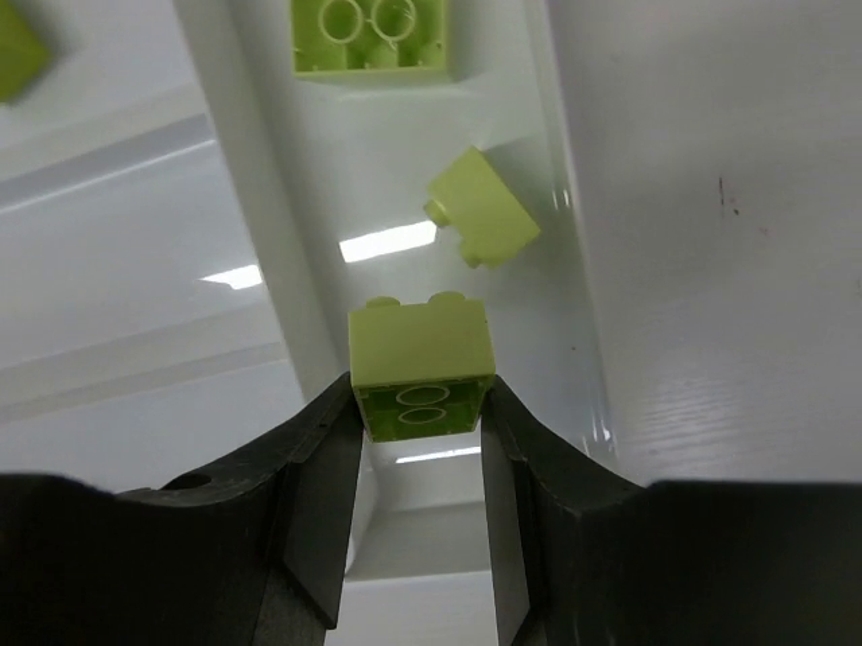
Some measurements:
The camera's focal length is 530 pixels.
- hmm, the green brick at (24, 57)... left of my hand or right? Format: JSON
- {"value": "left"}
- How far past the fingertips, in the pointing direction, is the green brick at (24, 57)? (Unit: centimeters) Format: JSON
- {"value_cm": 10.2}
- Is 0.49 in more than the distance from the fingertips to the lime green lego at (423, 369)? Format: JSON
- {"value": false}
